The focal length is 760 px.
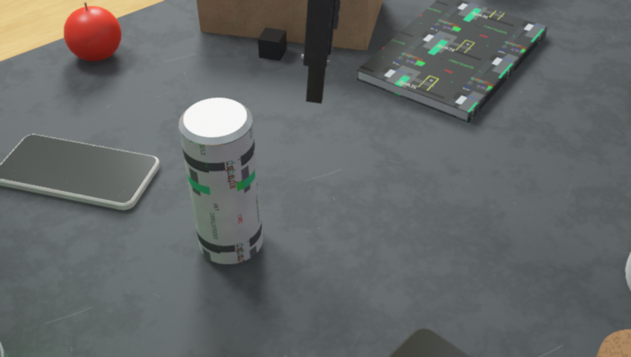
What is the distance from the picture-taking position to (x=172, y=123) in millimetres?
757

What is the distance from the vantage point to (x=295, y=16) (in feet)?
2.757

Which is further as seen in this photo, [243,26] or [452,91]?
[243,26]

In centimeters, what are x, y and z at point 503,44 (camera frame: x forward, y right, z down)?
(83.3, 20.5, -14.7)

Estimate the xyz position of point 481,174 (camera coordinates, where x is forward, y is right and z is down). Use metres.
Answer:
(0.696, 0.151, -0.004)

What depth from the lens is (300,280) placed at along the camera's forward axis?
0.607 m

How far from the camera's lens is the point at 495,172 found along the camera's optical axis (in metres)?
0.698

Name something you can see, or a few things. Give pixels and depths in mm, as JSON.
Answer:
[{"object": "can", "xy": [222, 179], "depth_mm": 552}, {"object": "block", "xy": [272, 44], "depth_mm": 824}, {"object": "book", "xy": [453, 56], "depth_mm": 816}, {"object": "phone", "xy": [78, 171], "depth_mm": 694}]

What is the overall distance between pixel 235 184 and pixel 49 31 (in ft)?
5.844

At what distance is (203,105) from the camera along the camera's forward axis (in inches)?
21.91

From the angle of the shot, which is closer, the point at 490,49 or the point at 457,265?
the point at 457,265

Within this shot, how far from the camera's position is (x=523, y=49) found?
0.825 meters

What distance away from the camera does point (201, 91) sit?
79.7 centimetres

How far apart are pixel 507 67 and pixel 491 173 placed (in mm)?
158

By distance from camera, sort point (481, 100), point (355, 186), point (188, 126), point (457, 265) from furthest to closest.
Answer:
1. point (481, 100)
2. point (355, 186)
3. point (457, 265)
4. point (188, 126)

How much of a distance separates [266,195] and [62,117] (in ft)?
0.795

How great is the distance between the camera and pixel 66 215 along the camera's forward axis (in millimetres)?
664

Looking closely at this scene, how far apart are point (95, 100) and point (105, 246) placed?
21.1 centimetres
